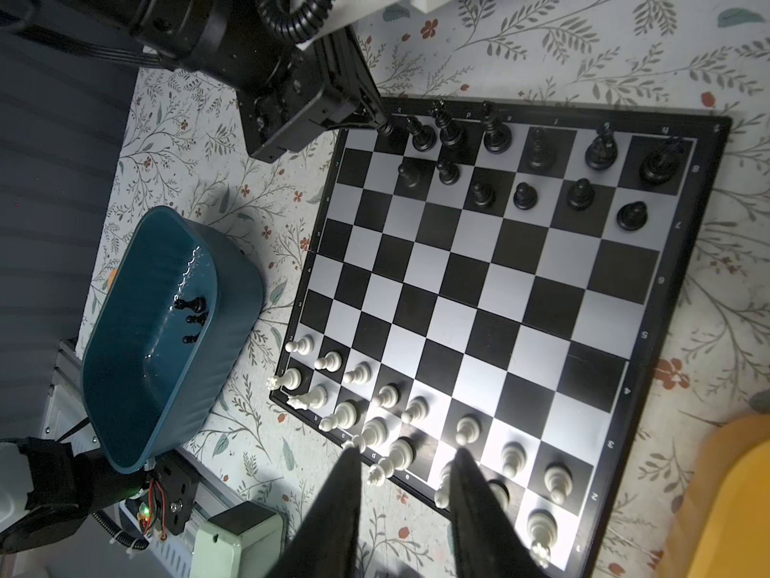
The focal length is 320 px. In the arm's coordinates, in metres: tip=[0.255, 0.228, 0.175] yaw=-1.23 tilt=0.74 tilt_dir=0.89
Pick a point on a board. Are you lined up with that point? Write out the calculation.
Board: pixel (505, 309)
Where the gripper would land if it went straight down: (496, 388)
Error right in the picture ≈ 0.009 m
Error up in the picture ≈ 0.051 m
Picture right, in the arm's axes = (cos(yaw), sin(yaw)) = (cos(-1.23), sin(-1.23)) = (0.334, -0.942)
Picture up, in the arm's axes = (-sin(yaw), cos(yaw)) = (0.942, 0.334)
Move = error right * picture right + error up * picture up = 0.009 * (0.334, -0.942) + 0.051 * (0.942, 0.334) = (0.051, 0.009) m
Goal = tip + move = (0.255, 0.228) + (0.051, 0.009) = (0.306, 0.237) m
Length of the move = sqrt(0.051^2 + 0.009^2) = 0.052 m
Lined up (within 0.02 m)? 0.052 >= 0.02, so no
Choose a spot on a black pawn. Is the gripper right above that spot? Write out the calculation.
Black pawn: pixel (633, 213)
Where the gripper would land if it went straight down: (496, 388)
Error right in the picture ≈ 0.085 m
Error up in the picture ≈ 0.099 m
Picture right, in the arm's axes = (cos(yaw), sin(yaw)) = (cos(-1.23), sin(-1.23)) = (0.334, -0.942)
Picture up, in the arm's axes = (-sin(yaw), cos(yaw)) = (0.942, 0.334)
Move = error right * picture right + error up * picture up = 0.085 * (0.334, -0.942) + 0.099 * (0.942, 0.334) = (0.122, -0.047) m
Goal = tip + move = (0.255, 0.228) + (0.122, -0.047) = (0.377, 0.181) m
Length of the move = sqrt(0.122^2 + (-0.047)^2) = 0.131 m
Lined up (within 0.02 m)? 0.131 >= 0.02, so no
